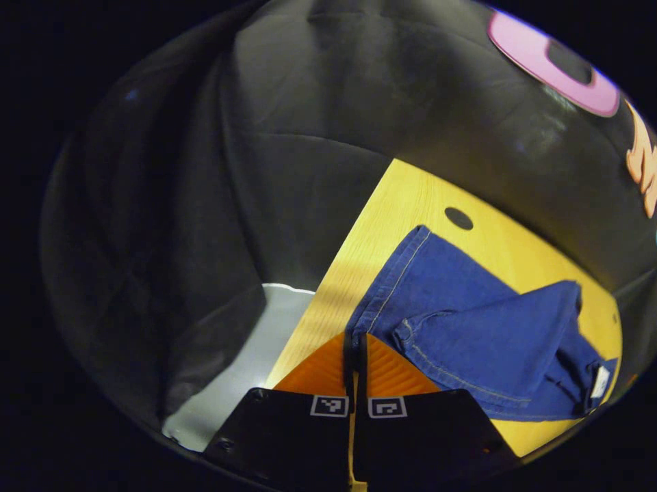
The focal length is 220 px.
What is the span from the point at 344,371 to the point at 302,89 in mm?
451

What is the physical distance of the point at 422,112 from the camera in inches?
10.92

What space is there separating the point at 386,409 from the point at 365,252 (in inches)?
6.87

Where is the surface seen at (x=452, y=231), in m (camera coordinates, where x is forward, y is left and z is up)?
(0.269, -0.172, 0.024)

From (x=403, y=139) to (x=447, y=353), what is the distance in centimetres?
37.9

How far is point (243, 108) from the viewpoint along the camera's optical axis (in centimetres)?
33.3

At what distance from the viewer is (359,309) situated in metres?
0.170

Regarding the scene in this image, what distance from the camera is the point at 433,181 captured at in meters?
0.357

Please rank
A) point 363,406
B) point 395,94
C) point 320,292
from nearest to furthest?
point 363,406
point 320,292
point 395,94

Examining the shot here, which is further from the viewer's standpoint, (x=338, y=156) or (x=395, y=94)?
(x=338, y=156)

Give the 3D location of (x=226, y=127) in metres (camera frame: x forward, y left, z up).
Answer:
(0.354, 0.220, 0.274)

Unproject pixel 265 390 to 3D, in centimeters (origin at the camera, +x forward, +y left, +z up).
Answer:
(6.9, 2.9, -6.7)

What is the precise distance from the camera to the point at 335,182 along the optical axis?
0.453 m

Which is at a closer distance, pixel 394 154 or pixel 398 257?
pixel 398 257

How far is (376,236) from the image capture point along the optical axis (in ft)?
0.781

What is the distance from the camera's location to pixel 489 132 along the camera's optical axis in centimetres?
24.2

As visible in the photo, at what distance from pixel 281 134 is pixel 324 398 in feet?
1.520

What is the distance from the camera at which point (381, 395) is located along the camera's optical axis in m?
0.072

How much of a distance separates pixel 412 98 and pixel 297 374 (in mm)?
420

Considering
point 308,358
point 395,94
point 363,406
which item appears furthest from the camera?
point 395,94

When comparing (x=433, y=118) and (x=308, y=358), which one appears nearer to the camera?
(x=308, y=358)

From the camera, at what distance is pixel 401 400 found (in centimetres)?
6.1

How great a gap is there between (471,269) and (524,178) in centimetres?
26.0
